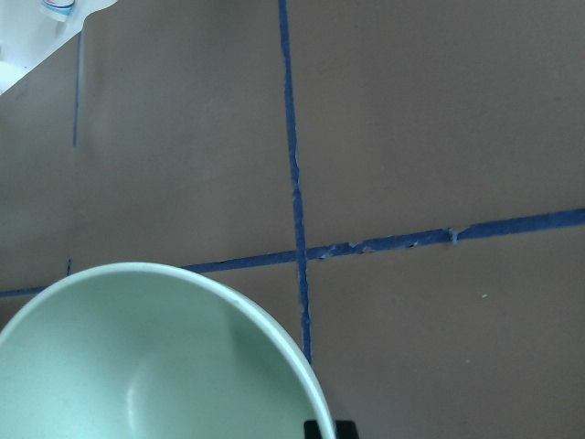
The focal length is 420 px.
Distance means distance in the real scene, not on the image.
**For the log: distance between point [248, 281] and point [57, 92]?**
53.3 centimeters

**Pick the nearer of point [248, 281] and point [427, 315].**
point [427, 315]

**What is the distance between point [162, 209] and point [427, 315], measured point to point?**
32.3 centimeters

**Please report the distance between the lens and point [472, 410].**
27.0 centimeters

**I want to know how far point [204, 21] is from the camera.**
48.4 centimeters

